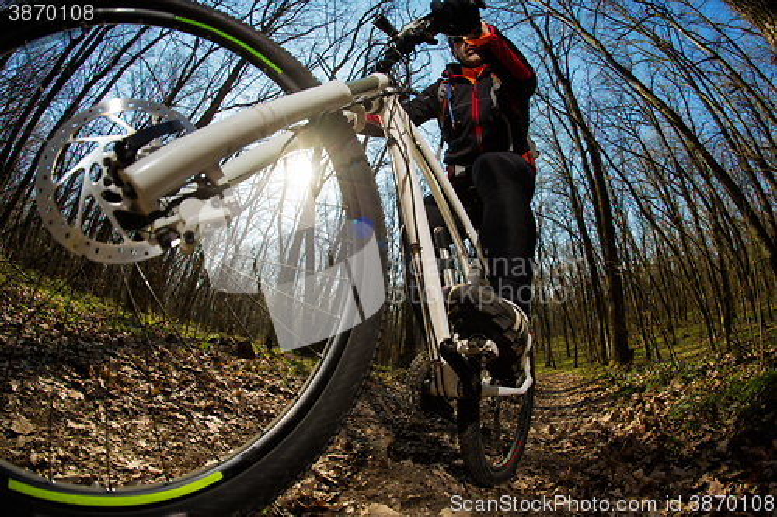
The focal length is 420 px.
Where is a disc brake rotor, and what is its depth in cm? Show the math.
Position in the image: (90, 183)
Opposite edges: (84, 255), (112, 100)
Size in the image = sqrt((112 - 84)^2 + (255 - 100)^2) = 158 px
Actual size ≈ 17.4 cm
Depth = focal length * actual size / size in the image = 420 * 17.4 / 158 = 46.3 cm
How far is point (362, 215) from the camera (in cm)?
52.9
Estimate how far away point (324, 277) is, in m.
0.56
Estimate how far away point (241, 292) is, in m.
0.56
